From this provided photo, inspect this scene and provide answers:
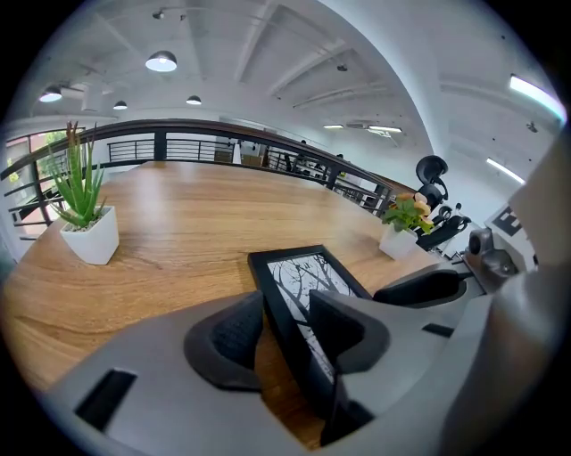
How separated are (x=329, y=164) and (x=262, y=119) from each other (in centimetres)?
539.7

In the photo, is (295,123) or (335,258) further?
(295,123)

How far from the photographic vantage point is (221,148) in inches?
182.26

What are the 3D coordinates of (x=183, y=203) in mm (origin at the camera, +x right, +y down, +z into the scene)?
(-193, -44, 216)

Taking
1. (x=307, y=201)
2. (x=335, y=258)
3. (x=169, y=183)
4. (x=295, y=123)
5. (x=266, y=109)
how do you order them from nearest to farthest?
(x=335, y=258) < (x=169, y=183) < (x=307, y=201) < (x=266, y=109) < (x=295, y=123)

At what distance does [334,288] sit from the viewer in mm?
126

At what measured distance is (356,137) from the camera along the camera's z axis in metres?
4.453

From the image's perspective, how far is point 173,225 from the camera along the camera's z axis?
0.522 ft

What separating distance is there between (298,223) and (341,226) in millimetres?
122

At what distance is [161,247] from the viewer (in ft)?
0.406

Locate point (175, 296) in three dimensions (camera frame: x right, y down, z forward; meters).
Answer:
(-0.094, 0.059, 0.088)

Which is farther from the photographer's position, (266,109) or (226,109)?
(266,109)

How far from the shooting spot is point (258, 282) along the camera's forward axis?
0.409 ft

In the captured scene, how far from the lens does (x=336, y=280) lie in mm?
133

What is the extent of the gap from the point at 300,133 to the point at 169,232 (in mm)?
6489

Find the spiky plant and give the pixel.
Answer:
(85,222)

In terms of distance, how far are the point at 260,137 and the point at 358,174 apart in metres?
1.033

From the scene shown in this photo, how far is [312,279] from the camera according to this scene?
0.423ft
